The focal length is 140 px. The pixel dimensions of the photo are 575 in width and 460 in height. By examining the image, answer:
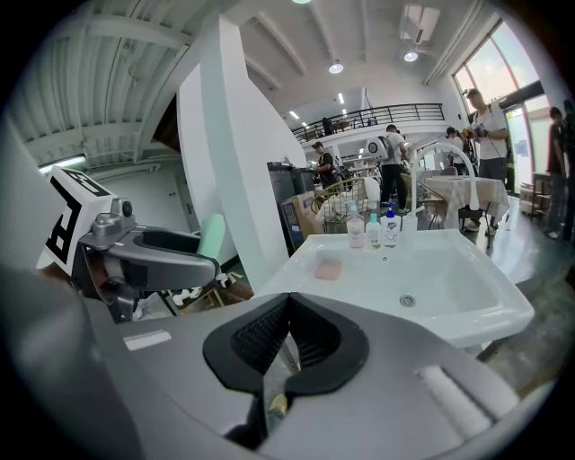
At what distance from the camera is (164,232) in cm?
14.0

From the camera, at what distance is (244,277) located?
1340 millimetres

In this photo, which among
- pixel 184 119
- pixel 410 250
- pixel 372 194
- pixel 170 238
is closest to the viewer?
pixel 170 238

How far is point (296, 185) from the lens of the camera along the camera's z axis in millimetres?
1886

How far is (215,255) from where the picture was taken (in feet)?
0.469

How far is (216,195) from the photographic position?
1452 mm

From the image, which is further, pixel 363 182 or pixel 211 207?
pixel 211 207

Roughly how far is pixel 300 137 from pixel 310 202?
5.576 meters

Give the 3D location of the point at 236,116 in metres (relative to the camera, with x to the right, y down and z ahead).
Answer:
(-0.269, -0.582, 0.565)

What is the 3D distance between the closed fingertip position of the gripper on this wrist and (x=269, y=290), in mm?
305

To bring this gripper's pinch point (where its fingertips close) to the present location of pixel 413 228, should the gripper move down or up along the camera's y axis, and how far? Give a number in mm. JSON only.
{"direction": "up", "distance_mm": 51}

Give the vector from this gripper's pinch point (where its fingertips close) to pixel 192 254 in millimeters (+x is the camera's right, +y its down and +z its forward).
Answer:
(-88, -27, 11)

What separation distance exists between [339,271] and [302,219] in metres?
0.654

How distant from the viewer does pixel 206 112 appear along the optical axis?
0.574m

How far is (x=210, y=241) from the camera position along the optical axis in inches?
5.70

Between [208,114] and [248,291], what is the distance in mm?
1350

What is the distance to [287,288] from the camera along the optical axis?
15.73 inches

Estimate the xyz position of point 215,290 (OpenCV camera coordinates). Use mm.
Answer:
(-697, 597, 1138)

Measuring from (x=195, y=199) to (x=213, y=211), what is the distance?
0.245 metres

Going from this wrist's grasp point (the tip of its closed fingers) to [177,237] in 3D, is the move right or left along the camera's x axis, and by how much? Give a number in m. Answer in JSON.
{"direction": "left", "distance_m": 0.143}

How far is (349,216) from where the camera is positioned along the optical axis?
0.512m

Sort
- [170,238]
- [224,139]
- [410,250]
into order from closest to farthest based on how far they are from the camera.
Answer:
[170,238]
[410,250]
[224,139]

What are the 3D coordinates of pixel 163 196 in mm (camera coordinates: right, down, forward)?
(-3378, -858, 2847)

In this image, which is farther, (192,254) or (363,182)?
(363,182)

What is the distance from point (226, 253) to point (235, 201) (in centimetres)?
111.3

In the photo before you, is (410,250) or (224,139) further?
(224,139)

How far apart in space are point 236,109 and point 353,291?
39.22 inches
